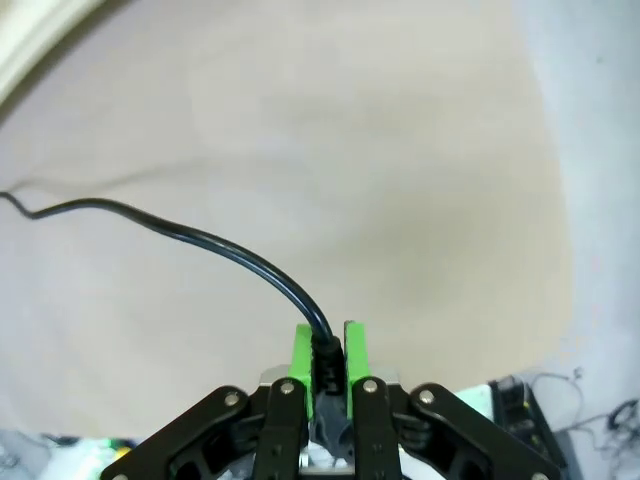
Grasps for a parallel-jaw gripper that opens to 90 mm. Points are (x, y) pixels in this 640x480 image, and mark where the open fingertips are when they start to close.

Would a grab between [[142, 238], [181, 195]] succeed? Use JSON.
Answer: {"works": false, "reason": "slips"}

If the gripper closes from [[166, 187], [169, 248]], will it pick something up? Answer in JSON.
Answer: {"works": true}

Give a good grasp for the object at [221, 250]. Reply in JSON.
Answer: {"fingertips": [[144, 192], [148, 235]]}

